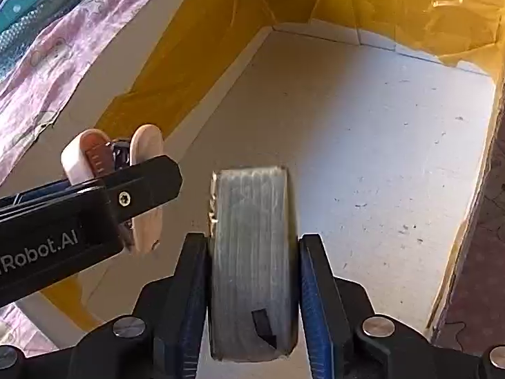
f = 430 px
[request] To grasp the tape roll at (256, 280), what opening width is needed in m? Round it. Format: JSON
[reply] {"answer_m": 0.02}
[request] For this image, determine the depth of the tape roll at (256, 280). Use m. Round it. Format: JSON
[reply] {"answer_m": 0.10}
